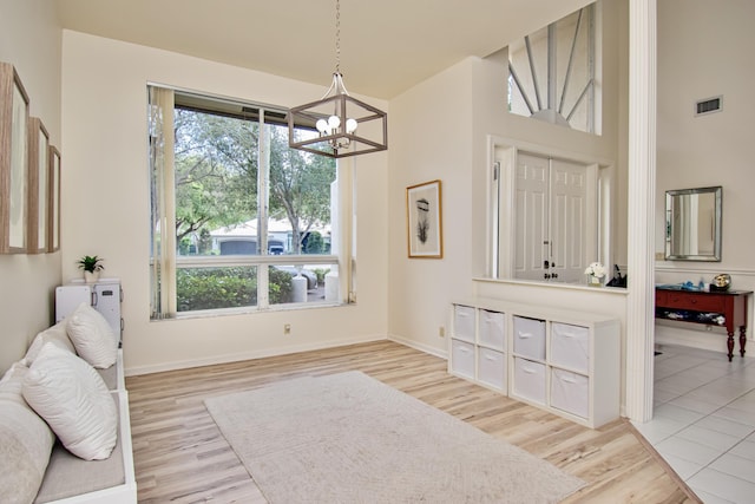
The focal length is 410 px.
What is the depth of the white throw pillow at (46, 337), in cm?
236.9
